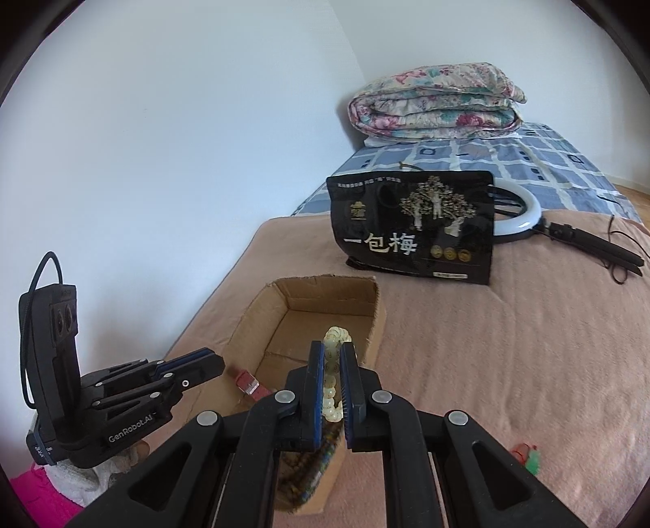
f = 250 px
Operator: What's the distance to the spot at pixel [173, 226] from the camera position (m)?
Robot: 0.430
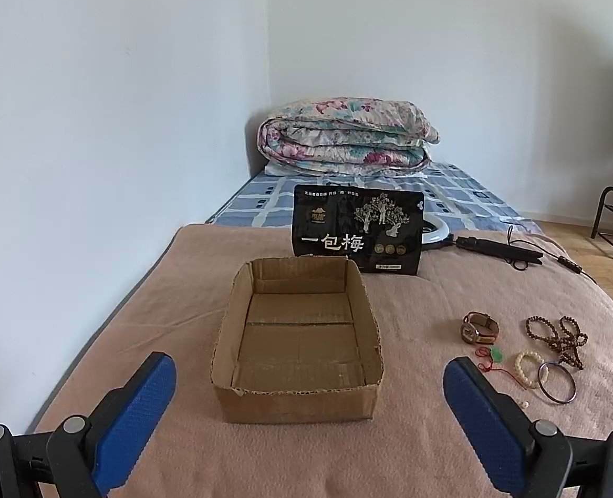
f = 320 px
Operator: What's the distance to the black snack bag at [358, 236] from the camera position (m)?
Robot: 0.573
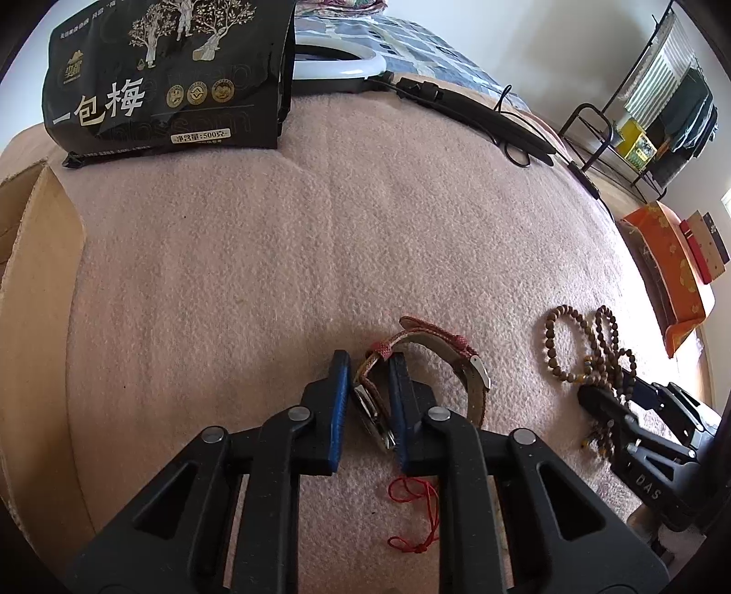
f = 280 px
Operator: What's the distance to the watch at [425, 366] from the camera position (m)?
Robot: 0.128
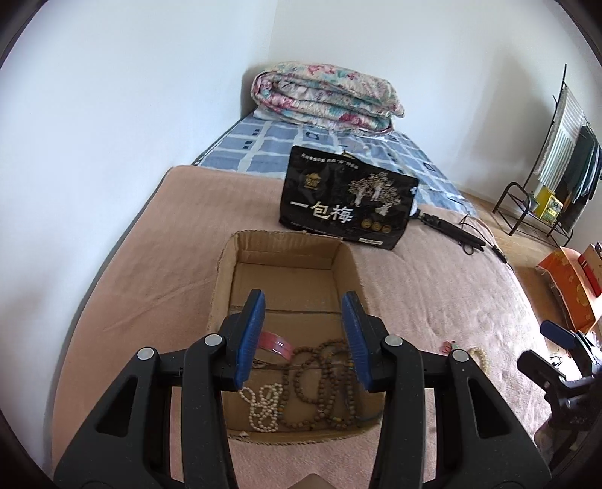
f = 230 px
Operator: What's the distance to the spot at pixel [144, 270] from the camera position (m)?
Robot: 0.297
